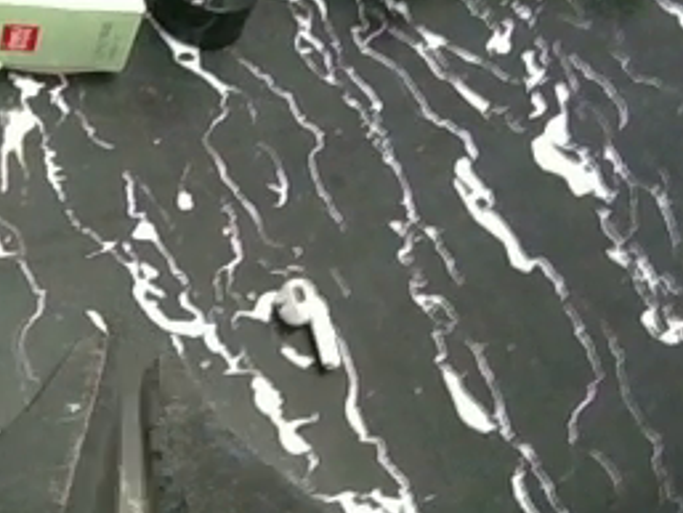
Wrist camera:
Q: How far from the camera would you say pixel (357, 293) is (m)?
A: 0.384
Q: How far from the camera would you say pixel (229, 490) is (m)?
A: 0.090
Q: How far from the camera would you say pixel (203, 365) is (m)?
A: 0.344
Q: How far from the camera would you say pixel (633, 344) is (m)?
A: 0.427
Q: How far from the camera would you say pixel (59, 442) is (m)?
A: 0.100
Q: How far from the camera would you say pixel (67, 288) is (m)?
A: 0.336
